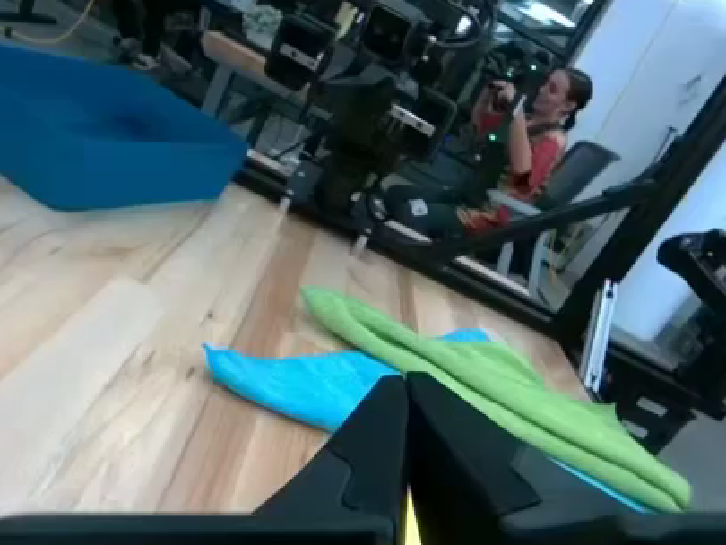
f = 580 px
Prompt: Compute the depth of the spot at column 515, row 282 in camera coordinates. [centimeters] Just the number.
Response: 86.4

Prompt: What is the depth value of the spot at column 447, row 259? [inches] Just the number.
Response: 30.3

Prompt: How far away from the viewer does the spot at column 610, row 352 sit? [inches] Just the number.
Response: 32.5

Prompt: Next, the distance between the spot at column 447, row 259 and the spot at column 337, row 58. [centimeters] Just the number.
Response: 32.0

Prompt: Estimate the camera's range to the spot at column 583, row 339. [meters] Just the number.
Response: 0.781

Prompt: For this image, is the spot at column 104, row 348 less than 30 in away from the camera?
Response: Yes.

